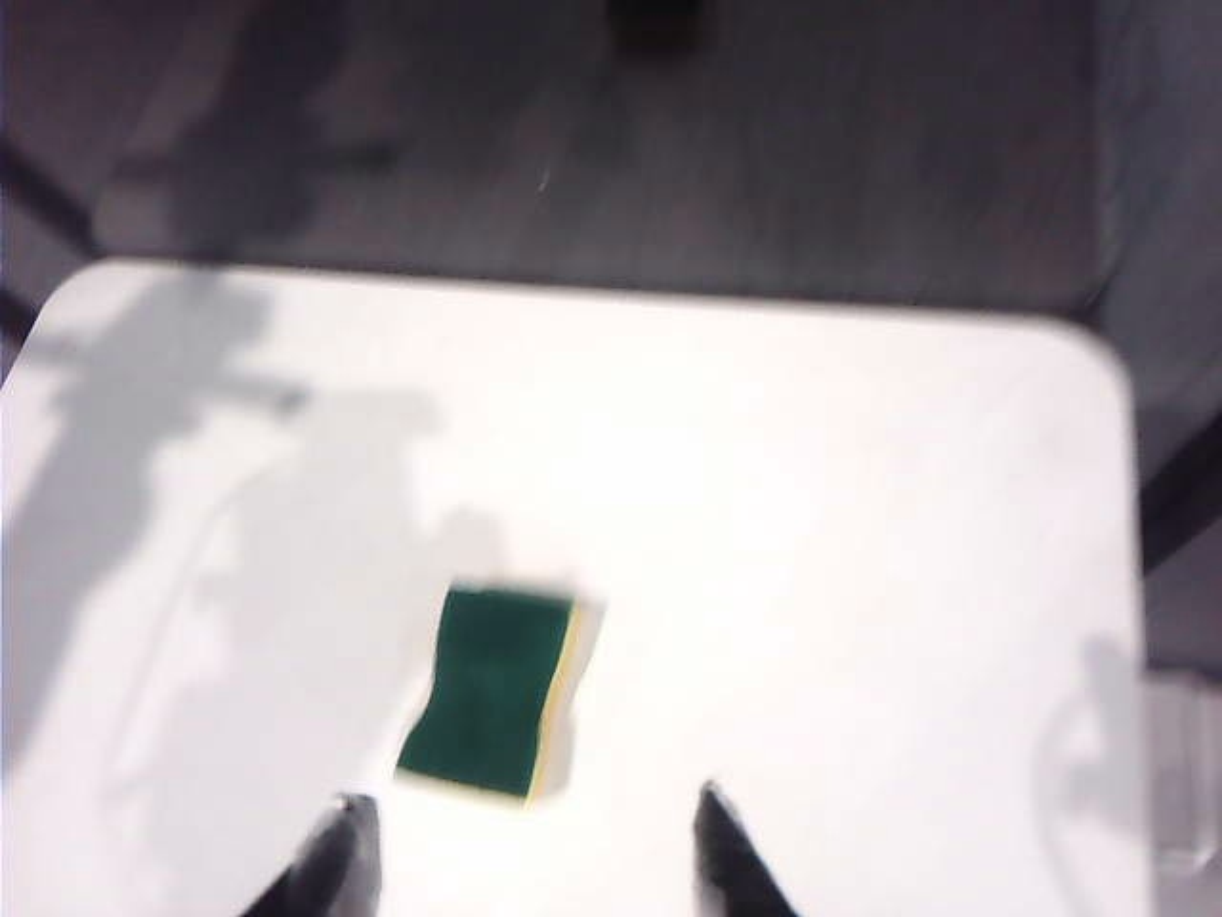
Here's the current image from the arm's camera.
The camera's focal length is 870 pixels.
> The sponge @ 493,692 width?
2.9 inches
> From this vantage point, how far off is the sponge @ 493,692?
17.4 inches
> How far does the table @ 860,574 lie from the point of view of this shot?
18.0 inches
